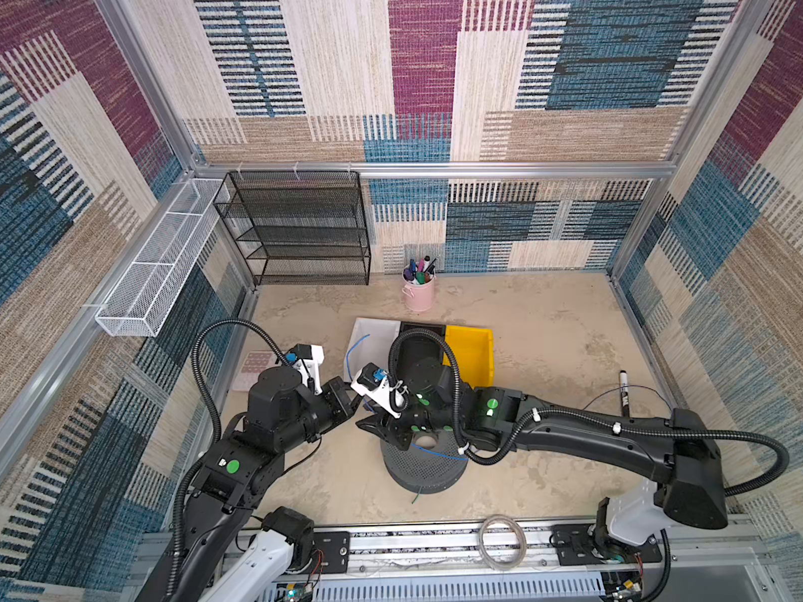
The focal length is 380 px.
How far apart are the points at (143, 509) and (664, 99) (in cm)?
143.2
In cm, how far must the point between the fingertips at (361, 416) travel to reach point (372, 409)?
2.3
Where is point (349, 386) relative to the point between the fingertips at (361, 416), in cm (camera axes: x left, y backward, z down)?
0.6, 8.2, -6.9
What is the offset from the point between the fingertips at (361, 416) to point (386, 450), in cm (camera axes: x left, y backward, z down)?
-3.5, -12.5, 10.7
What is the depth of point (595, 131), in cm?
93.4
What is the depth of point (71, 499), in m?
0.61
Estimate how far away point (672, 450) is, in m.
0.43
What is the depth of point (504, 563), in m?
0.72
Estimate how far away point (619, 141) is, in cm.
95.0
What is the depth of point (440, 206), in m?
1.10
